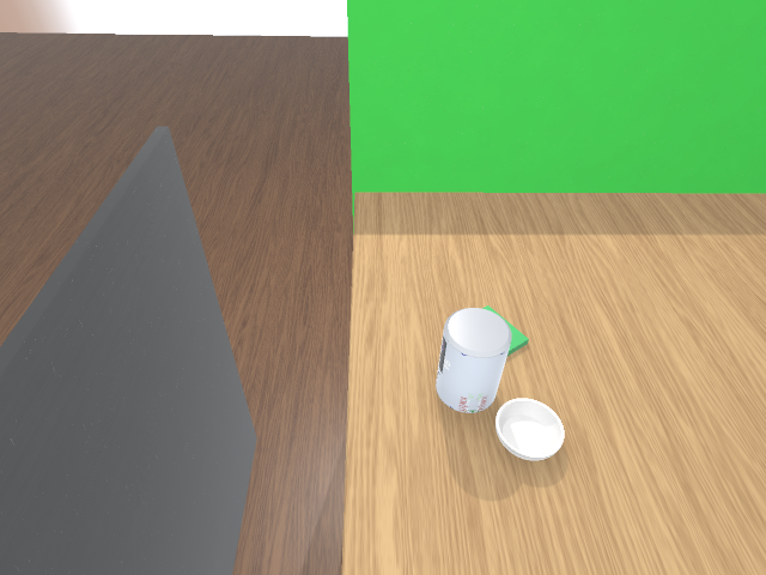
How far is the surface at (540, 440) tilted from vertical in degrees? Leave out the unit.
90
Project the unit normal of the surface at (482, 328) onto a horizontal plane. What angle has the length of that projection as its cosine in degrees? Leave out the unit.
90
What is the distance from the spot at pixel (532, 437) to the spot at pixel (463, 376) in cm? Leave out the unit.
11
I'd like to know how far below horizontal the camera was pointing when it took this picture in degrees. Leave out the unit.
42
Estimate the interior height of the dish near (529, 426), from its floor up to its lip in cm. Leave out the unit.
2
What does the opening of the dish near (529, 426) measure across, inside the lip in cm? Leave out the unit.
7
